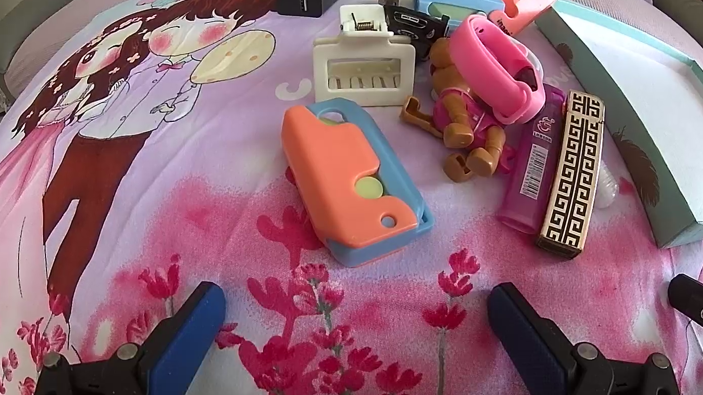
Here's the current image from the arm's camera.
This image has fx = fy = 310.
To reach the gold patterned bar, which way would the orange-and-blue case at pixel (329, 158) need to slide across the image, right or left?
=> right
Is the orange-and-blue case at pixel (329, 158) more than 7 cm wide from edge to edge?
=> no
Image question: is the orange-and-blue case at pixel (329, 158) up or down from the gold patterned bar?
=> up
